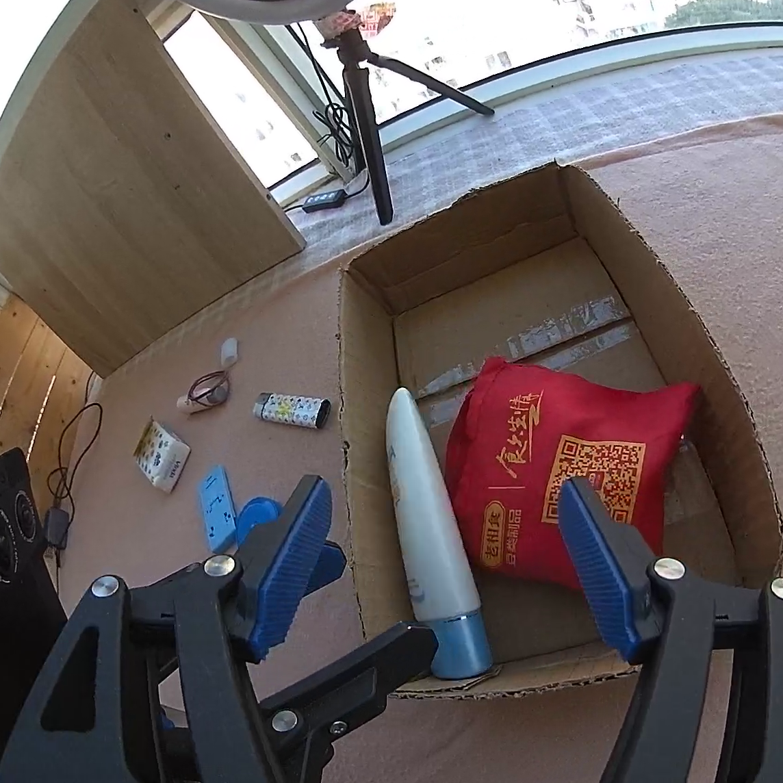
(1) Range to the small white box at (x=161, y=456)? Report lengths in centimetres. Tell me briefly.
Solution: Somewhere near 35cm.
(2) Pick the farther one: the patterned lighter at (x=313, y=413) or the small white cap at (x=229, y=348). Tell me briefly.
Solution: The farther one is the small white cap.
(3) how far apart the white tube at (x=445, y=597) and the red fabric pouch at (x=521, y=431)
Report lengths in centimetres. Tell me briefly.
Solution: The distance is about 8cm.
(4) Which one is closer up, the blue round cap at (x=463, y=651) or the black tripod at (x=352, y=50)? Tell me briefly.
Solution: The blue round cap is the nearer one.
